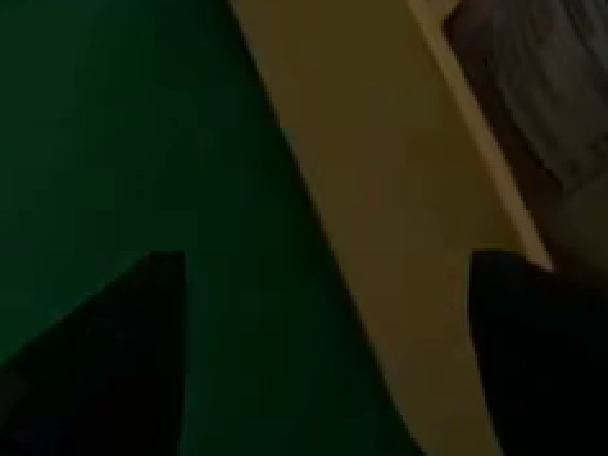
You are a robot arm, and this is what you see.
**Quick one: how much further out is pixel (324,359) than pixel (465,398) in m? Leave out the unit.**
0.036

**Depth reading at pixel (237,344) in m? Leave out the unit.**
0.175

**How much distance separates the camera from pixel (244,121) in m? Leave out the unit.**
0.194

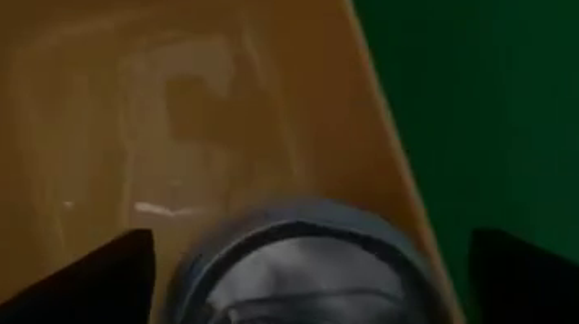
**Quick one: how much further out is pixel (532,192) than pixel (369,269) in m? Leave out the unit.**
0.134

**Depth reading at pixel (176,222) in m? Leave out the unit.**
0.231

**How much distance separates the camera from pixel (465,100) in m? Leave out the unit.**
0.255

